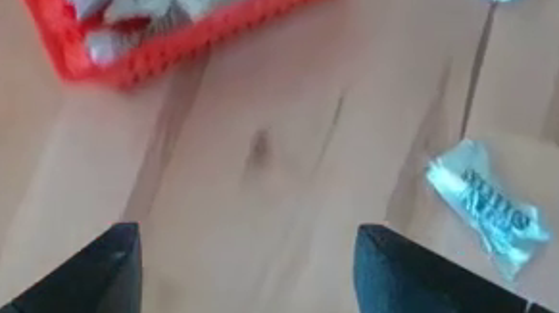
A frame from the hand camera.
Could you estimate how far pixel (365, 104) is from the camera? 288mm.
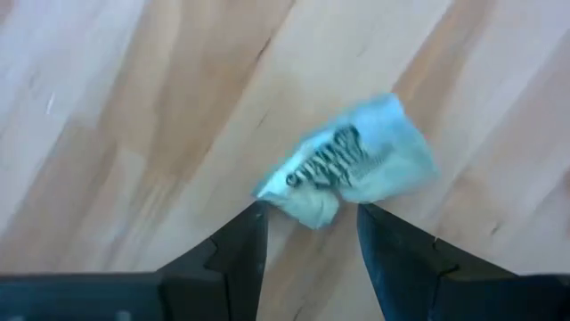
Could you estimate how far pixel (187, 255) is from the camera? 65mm.
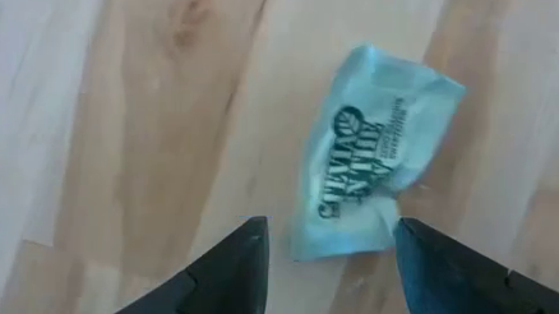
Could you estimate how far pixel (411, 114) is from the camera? 105mm.
